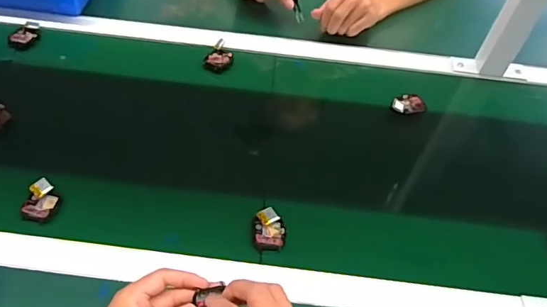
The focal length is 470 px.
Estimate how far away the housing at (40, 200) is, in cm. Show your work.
Opposite edges: (44, 177), (28, 220)
Physical span ≈ 5.5 cm
Span in the image = √((44 - 28)² + (220 - 177)²) = 46 px
Distance from the camera = focal length · physical span / span in the image = 470 · 5.5 / 46 = 56.2 cm
